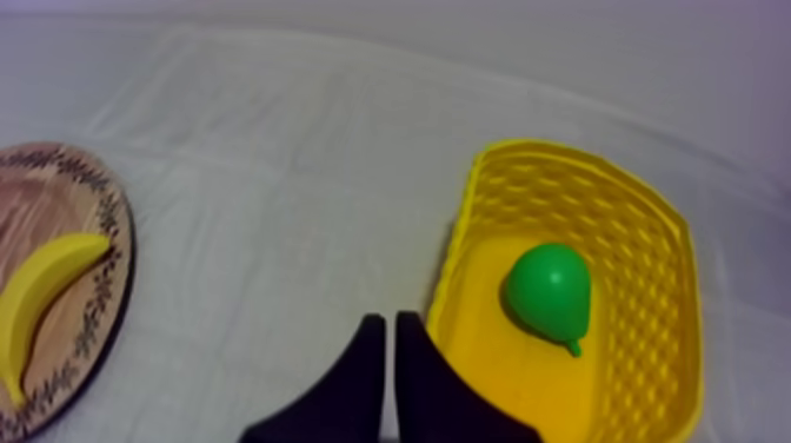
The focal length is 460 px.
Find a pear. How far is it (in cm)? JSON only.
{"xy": [550, 289], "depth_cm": 31.9}
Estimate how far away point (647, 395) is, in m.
0.278
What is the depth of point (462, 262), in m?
0.362
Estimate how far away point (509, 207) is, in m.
0.369
